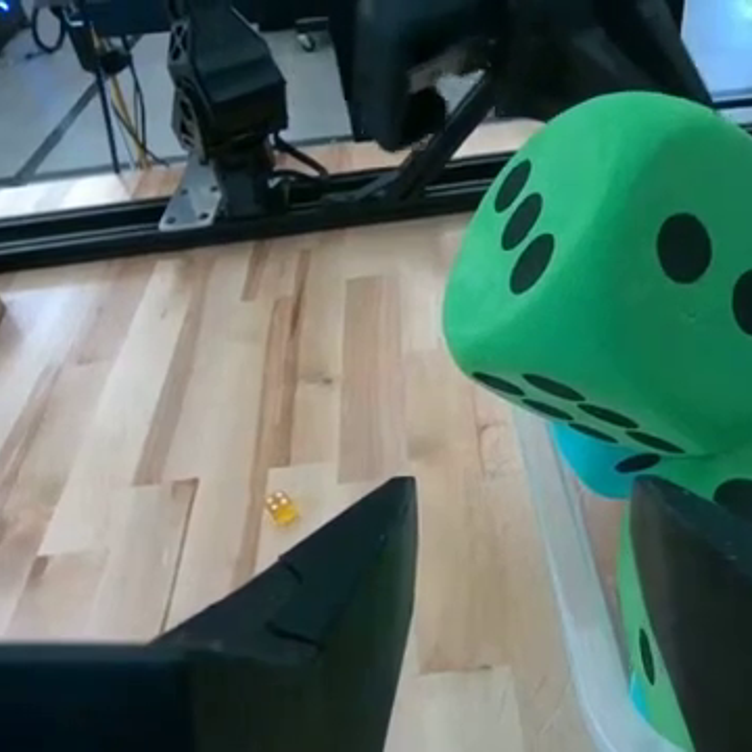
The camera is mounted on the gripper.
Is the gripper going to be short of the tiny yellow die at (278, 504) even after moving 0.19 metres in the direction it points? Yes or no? yes
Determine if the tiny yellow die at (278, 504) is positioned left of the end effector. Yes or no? yes
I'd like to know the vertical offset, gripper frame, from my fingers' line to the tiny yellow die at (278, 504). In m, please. down: 0.148
